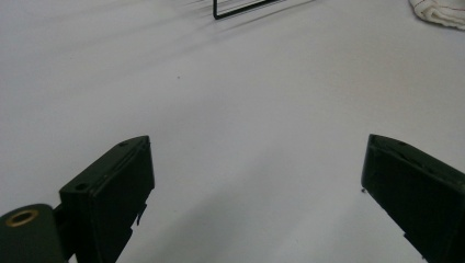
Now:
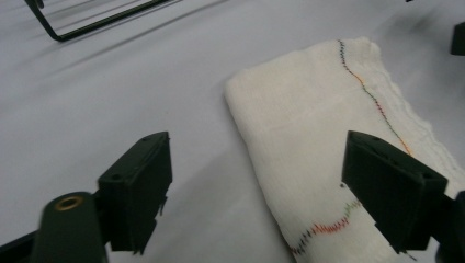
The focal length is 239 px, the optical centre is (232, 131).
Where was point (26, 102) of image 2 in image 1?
[208, 45]
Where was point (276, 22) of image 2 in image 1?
[340, 14]
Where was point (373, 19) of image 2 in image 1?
[405, 13]
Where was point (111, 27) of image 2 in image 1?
[240, 14]
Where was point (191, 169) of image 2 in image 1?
[313, 77]
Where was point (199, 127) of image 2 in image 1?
[310, 60]
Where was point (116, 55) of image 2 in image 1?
[248, 26]
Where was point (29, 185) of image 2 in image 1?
[225, 79]
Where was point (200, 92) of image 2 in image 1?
[305, 45]
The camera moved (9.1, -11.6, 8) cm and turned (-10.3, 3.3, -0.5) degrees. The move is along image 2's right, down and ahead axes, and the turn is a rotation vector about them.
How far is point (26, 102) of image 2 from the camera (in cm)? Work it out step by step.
Match in image 1: (208, 45)
Lens distortion: small
Without the rotation = (208, 45) rotated by (10.3, -3.3, 0.5) degrees = (192, -9)
Shift in x = 192 - 26 = 166 px
Pixels from centre = 192 - 232 = -40 px
Depth = (focal length · move right - pixels from centre · move ahead) / shift = (239 · 9.1 - (-40) · 8) / 166 = (2174.9 - (-320)) / 166 = 2494.9 / 166 = 15.0 cm
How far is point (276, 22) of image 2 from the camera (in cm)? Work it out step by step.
Match in image 1: (340, 14)
Lens distortion: small
Without the rotation = (340, 14) rotated by (10.3, -3.3, 0.5) degrees = (336, -40)
Shift in y = -40 - 22 = -62 px
Pixels from centre = -40 - 131 = -171 px
Depth = (focal length · move down - pixels from centre · move ahead) / shift = (239 · (-11.6) - (-171) · 8) / (-62) = (-2772.4 - (-1368)) / (-62) = -1404.4 / (-62) = 22.7 cm
